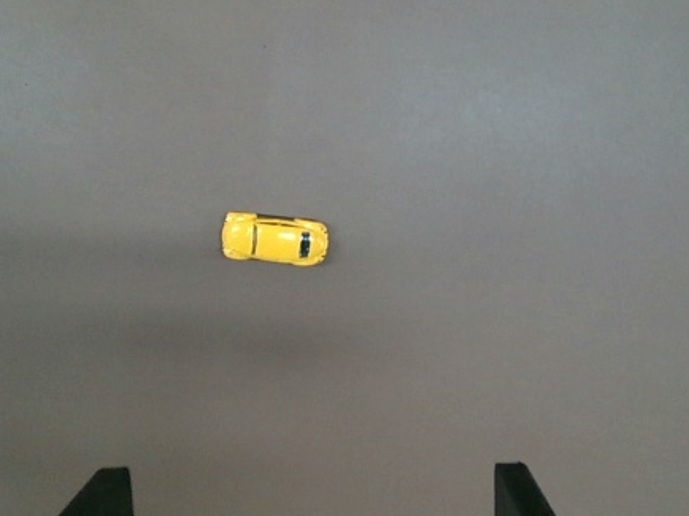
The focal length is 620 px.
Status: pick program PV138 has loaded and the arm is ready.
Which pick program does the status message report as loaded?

The loaded pick program is PV138.

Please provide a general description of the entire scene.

A small yellow toy car rests on a plain grey surface, viewed from above. Two dark gripper fingers are visible at the bottom edge of the image. The rest of the surface is empty, with soft shadows and faint reflections of light.

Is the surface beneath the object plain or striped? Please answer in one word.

Plain

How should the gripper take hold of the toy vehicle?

Grasp it gently across its narrow sides, near the middle of its body.

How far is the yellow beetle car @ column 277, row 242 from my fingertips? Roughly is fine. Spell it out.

four hundred thirteen millimetres

